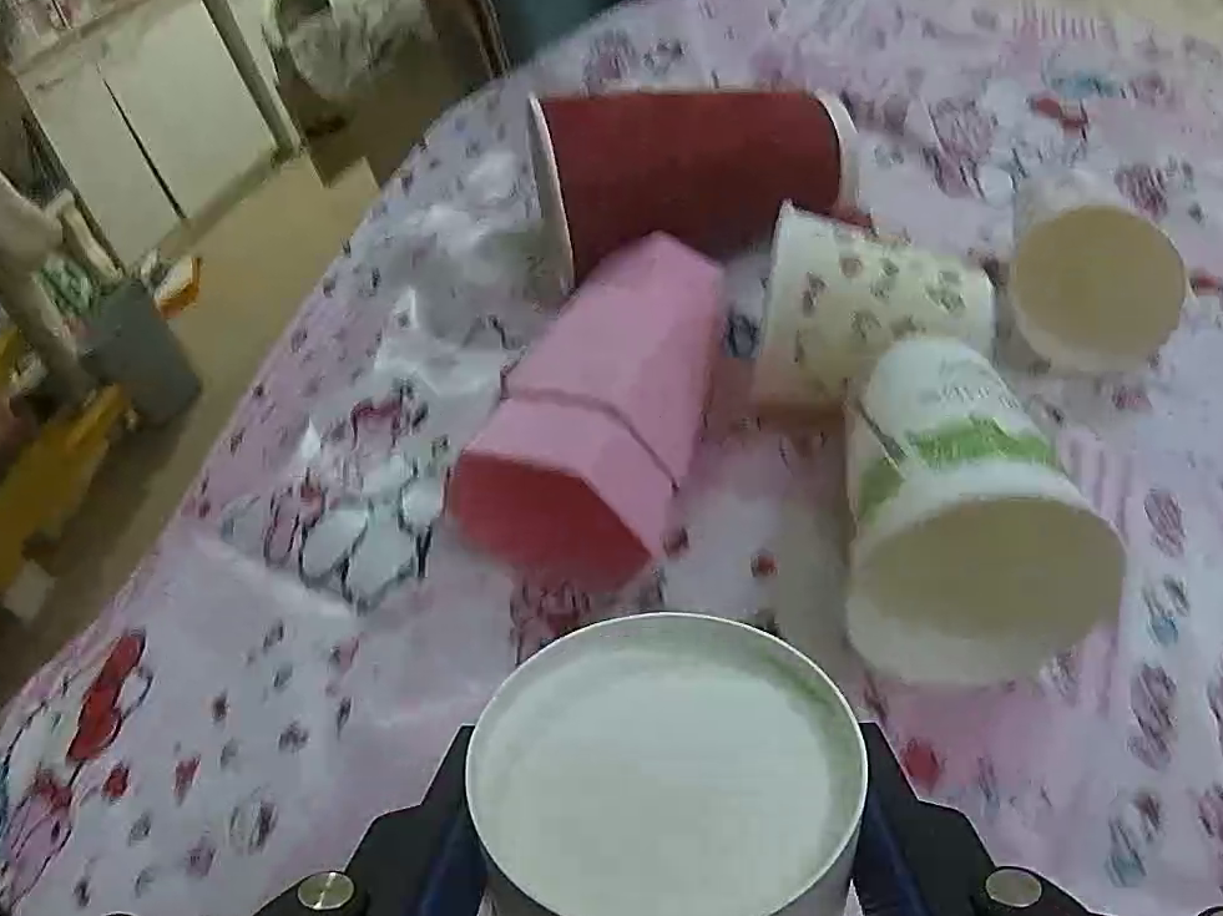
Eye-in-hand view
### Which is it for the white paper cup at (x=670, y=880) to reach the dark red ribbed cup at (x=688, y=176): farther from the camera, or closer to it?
Farther.

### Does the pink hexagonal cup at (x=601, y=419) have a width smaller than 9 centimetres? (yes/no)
Yes.

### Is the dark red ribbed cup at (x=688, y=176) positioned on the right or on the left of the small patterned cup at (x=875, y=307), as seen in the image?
Left.

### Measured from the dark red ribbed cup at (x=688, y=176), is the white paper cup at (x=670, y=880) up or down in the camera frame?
Down.

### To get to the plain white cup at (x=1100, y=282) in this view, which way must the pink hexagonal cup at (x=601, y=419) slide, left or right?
Right.

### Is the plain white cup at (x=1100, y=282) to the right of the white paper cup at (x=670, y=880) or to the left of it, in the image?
Right.

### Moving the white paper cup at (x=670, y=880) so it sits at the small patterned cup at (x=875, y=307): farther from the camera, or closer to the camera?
Farther.

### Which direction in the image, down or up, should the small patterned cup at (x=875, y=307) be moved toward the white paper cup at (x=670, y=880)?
Down.

